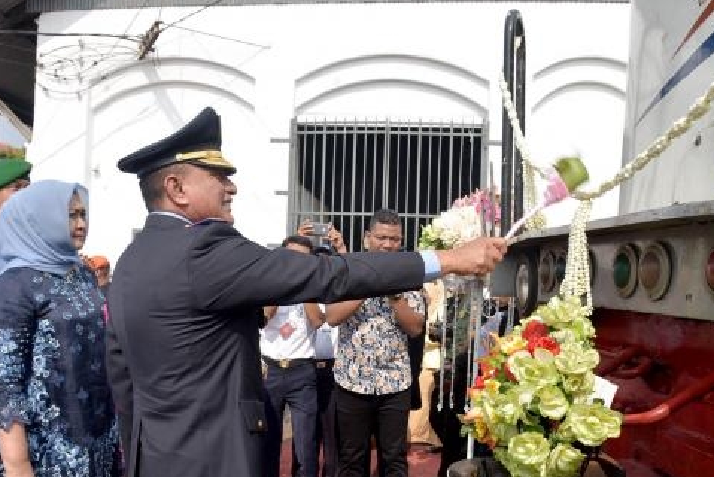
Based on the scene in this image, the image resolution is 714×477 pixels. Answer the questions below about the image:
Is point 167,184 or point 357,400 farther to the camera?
point 357,400

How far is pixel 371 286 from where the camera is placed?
2.17 metres

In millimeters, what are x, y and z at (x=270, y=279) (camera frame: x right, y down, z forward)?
(-250, 119, 2092)

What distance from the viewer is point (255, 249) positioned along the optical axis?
84.2 inches

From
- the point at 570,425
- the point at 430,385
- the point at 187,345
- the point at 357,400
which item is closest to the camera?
the point at 570,425

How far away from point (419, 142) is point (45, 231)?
529 cm

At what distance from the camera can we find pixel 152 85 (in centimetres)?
802

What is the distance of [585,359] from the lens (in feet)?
5.39

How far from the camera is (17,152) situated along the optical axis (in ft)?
93.6

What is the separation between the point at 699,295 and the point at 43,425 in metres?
2.12

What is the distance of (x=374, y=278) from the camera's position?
217 centimetres

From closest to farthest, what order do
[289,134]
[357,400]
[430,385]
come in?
[357,400]
[430,385]
[289,134]

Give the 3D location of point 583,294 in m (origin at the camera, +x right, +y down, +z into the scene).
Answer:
(0.65, 0.16, 2.07)

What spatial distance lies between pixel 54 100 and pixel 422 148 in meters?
4.08

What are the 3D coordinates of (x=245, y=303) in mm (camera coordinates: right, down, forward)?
(-328, 191, 2123)

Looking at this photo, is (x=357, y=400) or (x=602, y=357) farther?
(x=357, y=400)

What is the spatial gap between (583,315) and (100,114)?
7294 mm

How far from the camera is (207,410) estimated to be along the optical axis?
2.18 meters

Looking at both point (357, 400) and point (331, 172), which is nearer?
point (357, 400)

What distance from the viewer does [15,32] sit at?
7.81m

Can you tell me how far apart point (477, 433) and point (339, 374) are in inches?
84.3

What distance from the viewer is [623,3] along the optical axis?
7.36 meters

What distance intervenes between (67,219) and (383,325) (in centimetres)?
182
